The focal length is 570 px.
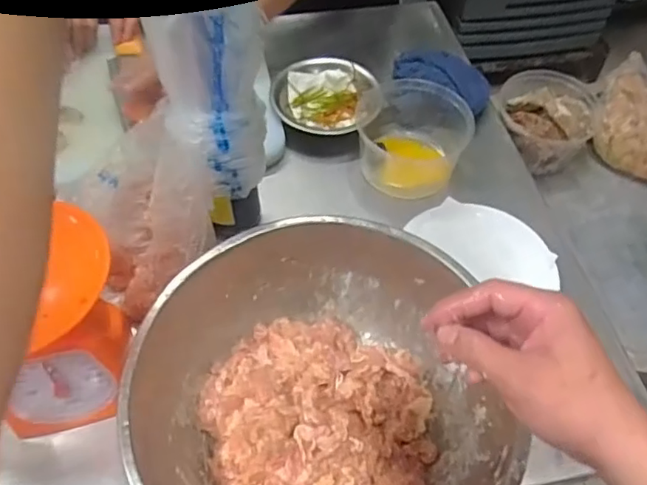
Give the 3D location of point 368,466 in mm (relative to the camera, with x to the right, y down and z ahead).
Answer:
(42, 207, 529)

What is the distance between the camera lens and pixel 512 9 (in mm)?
1828

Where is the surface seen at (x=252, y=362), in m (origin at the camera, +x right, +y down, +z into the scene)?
(-0.070, 0.118, 0.565)

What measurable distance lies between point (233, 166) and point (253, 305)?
0.147 m

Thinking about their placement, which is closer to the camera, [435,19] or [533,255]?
[533,255]

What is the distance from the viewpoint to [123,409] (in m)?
0.461

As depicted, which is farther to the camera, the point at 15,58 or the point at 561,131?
the point at 561,131

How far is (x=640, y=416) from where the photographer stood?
31.4cm

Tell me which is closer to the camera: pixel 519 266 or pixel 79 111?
pixel 519 266

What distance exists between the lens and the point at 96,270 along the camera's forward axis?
1.606 ft

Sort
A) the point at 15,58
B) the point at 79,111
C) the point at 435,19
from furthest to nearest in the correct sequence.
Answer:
the point at 435,19 > the point at 79,111 > the point at 15,58

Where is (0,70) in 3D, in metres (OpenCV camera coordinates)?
(-0.139, -0.074, 0.247)

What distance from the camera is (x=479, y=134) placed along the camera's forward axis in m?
0.808

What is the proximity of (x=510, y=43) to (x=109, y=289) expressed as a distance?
1.655 metres

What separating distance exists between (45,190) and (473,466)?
41.1 cm

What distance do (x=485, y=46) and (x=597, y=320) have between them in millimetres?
1447

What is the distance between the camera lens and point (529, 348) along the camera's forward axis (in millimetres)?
340

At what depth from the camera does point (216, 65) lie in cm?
50.8

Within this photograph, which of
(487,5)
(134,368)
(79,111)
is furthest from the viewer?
(487,5)

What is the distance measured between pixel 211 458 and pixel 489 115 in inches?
23.29

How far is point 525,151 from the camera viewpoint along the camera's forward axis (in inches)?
32.28

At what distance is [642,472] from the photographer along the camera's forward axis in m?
0.307

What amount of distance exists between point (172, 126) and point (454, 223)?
353mm
